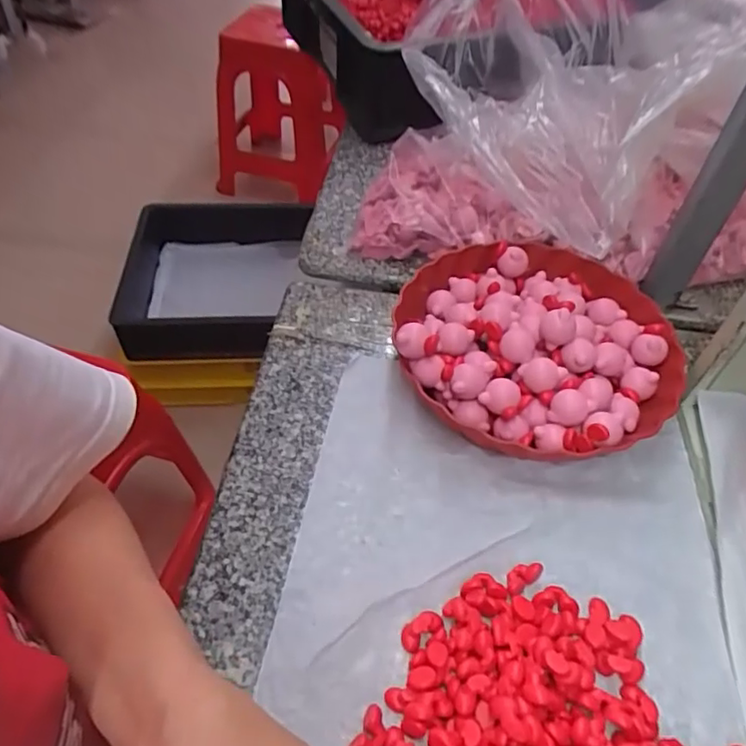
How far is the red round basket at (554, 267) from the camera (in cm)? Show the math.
Endpoints: (398, 356), (685, 356)
Actual span ≈ 25.6 cm
Apparent span = 685 - 398 = 287 px
Focal length ≈ 580 px
Depth = focal length * actual span / apparent span = 580 * 25.6 / 287 = 51.7 cm
